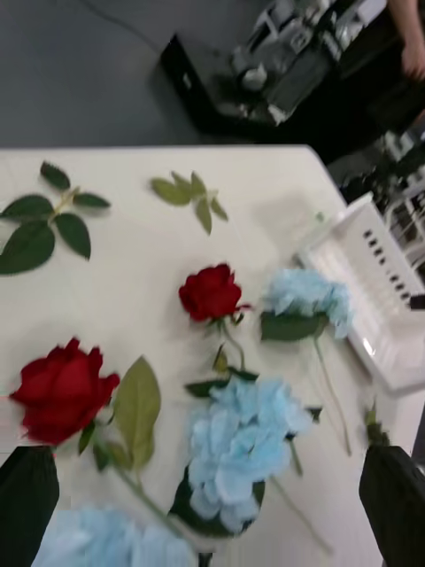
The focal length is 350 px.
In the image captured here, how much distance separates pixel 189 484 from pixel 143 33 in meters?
2.57

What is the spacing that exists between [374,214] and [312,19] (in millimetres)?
1604

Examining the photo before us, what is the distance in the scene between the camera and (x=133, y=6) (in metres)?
2.20

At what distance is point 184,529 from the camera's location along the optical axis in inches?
13.55

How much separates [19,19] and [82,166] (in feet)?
5.40

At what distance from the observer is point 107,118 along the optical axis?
1648 millimetres

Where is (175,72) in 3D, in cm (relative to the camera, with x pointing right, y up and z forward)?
(-20.8, 126.7, 205.9)

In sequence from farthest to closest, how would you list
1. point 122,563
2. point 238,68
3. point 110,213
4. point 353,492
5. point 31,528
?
1. point 238,68
2. point 353,492
3. point 110,213
4. point 122,563
5. point 31,528

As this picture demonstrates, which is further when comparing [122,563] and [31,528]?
[122,563]

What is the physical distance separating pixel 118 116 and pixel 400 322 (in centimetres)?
156.0

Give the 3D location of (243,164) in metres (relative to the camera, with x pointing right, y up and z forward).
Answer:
(0.069, 0.249, 0.724)

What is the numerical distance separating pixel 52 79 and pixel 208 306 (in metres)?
1.60

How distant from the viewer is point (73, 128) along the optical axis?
149.3 cm

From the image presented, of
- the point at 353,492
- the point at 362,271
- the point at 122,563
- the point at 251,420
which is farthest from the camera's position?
the point at 362,271

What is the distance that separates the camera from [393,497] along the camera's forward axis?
3.52 inches

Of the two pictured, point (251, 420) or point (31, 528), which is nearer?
point (31, 528)

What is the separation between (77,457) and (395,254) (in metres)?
0.79

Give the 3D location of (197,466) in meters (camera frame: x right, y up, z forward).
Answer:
(-0.014, -0.190, 0.358)

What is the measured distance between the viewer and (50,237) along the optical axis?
1.215 feet

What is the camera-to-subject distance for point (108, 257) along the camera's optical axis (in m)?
0.42

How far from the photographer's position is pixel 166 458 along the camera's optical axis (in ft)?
1.19

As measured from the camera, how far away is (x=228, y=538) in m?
0.37

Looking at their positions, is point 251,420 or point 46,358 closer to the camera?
point 46,358
